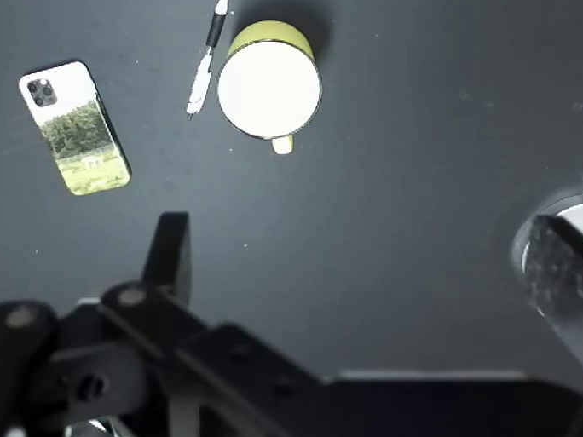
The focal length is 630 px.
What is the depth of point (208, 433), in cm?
10.0
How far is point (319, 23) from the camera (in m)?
0.618
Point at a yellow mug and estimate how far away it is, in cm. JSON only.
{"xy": [269, 89], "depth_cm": 55.7}
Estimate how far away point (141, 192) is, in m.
0.724
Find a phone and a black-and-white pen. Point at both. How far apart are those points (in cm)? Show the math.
Phone: at (76, 129), depth ≈ 68.3 cm
Black-and-white pen: at (199, 77), depth ≈ 65.0 cm
Offset in the image plane ≈ 14.7 cm
Depth offset = 68.3 - 65.0 = 3.3 cm
Straight-line distance = sqrt(offset in the image plane^2 + depth offset^2) = sqrt(14.7^2 + 3.3^2) = 15.1 cm
